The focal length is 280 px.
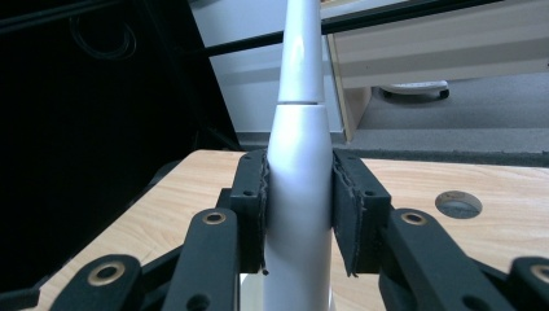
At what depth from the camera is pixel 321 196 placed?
3.61 inches

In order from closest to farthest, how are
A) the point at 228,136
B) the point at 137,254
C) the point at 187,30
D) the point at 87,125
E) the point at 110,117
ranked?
the point at 137,254
the point at 87,125
the point at 110,117
the point at 187,30
the point at 228,136

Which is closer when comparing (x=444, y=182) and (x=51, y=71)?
(x=444, y=182)

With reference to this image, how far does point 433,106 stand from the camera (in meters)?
1.661

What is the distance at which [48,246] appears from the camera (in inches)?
43.02

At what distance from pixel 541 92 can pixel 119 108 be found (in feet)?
7.017

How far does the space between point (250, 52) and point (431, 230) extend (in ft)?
5.250

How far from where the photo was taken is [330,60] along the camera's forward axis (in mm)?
1380

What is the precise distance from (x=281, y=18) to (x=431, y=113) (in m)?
0.997

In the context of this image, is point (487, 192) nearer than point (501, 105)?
Yes

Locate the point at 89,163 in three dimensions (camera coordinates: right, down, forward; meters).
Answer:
(-0.791, 0.038, 1.203)

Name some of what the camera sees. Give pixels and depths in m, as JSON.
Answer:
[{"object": "thick handle", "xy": [298, 195], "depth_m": 0.089}]

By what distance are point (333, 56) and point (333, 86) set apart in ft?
0.527

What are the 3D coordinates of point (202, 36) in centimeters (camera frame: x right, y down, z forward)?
(-40.2, -66.6, 158.1)

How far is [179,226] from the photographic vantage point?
47.0cm

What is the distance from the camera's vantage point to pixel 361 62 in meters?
1.335

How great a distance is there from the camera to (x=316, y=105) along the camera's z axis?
0.091 metres

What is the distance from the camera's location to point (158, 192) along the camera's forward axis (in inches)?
22.89
